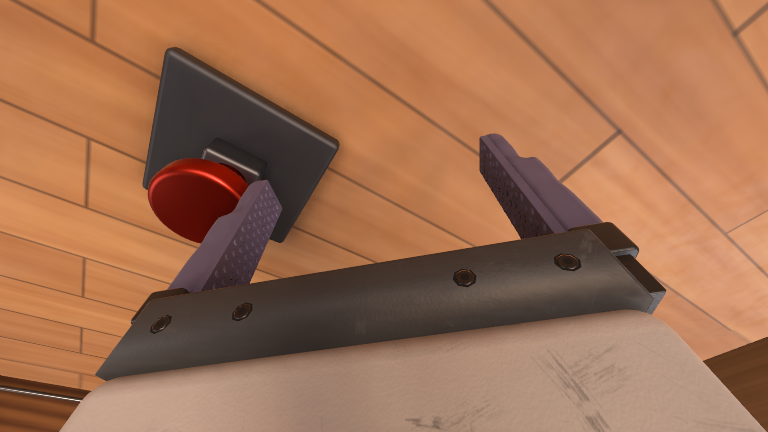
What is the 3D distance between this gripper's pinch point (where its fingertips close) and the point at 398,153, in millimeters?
67

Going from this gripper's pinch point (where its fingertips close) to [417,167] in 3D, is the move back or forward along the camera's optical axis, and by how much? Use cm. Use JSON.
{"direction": "forward", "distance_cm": 6.7}

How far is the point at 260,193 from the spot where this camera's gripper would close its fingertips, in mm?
58

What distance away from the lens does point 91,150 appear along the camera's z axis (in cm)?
20.3

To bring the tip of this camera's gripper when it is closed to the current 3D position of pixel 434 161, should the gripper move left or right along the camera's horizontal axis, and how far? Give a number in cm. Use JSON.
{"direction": "right", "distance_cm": 4.4}

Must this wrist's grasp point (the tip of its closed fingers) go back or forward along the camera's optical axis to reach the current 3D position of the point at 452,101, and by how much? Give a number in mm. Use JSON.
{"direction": "forward", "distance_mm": 38}

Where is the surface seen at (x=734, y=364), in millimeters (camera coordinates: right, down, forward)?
(1725, 731, 1390)

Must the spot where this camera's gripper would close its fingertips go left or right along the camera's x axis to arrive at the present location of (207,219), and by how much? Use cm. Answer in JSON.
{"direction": "left", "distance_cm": 9.7}

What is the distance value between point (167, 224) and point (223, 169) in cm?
5.0

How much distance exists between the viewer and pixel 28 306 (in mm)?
310

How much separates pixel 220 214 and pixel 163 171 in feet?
0.111

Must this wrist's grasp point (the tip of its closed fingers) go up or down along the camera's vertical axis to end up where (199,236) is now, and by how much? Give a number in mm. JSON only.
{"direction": "down", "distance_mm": 34}

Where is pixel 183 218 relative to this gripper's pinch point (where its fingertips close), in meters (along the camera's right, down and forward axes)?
(-0.110, 0.023, 0.012)

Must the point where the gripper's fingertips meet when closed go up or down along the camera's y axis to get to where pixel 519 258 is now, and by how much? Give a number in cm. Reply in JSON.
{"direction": "down", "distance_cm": 3.1}

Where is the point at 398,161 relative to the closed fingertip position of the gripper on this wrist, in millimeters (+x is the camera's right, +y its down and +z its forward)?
(17, -19, 64)

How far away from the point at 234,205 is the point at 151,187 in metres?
0.042

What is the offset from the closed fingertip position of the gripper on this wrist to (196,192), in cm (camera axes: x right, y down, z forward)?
(-9.6, 0.9, 0.1)

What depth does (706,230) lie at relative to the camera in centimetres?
26.6

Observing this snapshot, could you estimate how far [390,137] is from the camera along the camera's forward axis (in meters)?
0.203

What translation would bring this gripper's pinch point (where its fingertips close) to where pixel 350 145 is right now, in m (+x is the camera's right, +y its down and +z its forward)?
(-0.019, -0.029, 0.055)
